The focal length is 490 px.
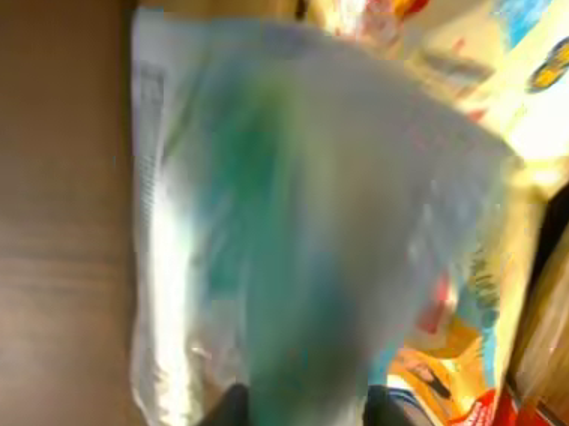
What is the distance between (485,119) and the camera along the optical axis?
0.14m

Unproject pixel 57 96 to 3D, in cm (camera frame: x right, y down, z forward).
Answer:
(-9.7, -5.0, 21.3)

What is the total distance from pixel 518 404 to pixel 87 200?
203 millimetres

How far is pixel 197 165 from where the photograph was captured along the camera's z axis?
131 mm

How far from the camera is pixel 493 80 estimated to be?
13.2cm

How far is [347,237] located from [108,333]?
0.18 metres

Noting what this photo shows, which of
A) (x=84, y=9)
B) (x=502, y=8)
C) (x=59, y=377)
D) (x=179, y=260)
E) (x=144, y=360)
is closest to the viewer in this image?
(x=502, y=8)

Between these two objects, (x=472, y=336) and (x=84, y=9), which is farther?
(x=84, y=9)

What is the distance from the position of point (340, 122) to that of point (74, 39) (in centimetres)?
13.8

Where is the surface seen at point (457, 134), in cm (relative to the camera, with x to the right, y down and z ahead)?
(4.6, -2.1, 12.9)

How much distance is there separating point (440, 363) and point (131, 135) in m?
0.15

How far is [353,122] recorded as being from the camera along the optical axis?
12.2 centimetres

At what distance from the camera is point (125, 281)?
0.24 meters

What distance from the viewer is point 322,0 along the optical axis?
0.14 metres

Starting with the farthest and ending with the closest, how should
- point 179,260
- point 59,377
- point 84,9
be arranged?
point 59,377
point 84,9
point 179,260

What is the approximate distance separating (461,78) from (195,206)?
0.08 metres

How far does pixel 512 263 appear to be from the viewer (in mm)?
165

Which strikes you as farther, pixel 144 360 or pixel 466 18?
pixel 144 360

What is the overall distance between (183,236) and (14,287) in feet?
0.53

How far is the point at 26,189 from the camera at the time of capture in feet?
0.76

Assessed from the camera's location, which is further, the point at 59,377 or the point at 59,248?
the point at 59,377

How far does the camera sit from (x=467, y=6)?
0.409 feet

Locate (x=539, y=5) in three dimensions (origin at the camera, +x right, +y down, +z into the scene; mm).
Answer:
(63, -51, 119)
